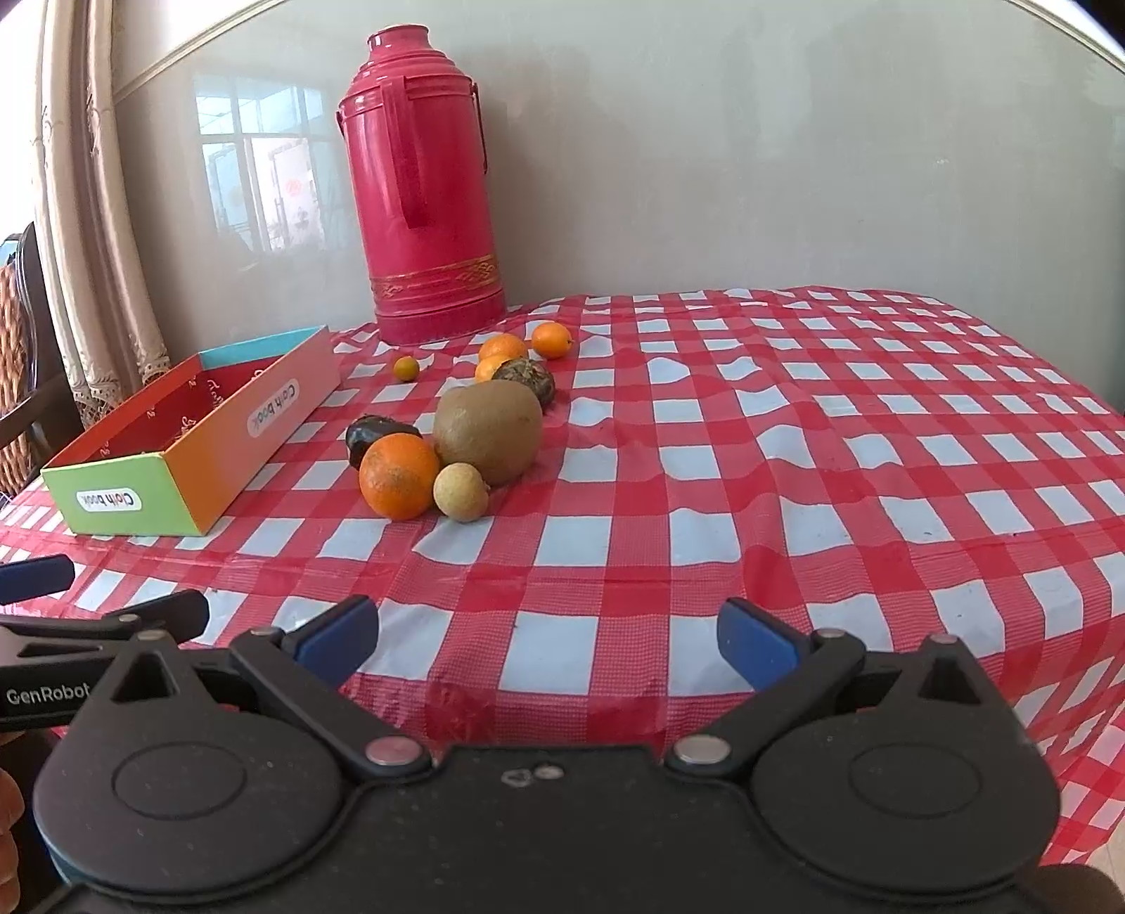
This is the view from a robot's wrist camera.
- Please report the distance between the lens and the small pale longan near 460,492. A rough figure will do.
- 24 cm.
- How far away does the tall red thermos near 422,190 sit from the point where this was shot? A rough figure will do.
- Roughly 44 cm.
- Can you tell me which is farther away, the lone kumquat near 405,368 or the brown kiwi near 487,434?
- Looks like the lone kumquat.
